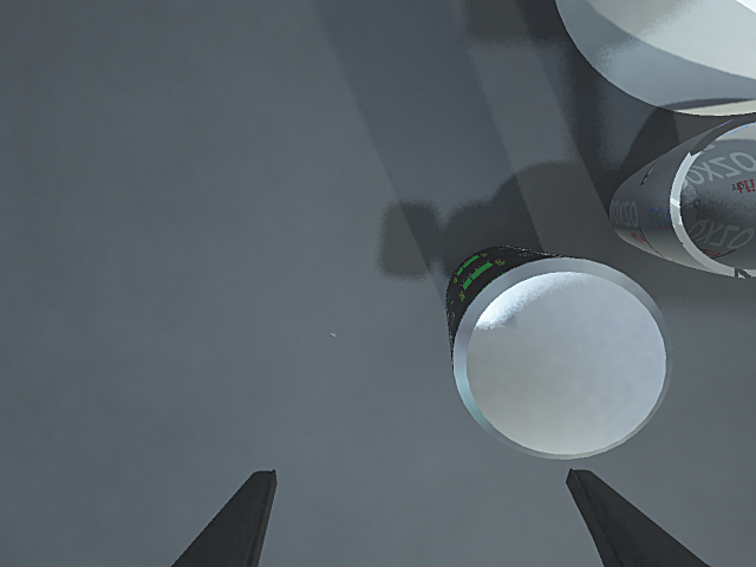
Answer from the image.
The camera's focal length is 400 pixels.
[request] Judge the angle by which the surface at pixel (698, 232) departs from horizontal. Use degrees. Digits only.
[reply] 80
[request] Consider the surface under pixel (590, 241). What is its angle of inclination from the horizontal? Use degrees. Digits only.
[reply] 0
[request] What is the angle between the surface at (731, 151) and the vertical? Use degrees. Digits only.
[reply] 6
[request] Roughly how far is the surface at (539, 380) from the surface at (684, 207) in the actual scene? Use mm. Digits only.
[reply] 161
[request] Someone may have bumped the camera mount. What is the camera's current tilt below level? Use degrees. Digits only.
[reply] 79
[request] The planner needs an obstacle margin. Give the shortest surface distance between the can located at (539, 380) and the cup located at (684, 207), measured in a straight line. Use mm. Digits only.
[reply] 32
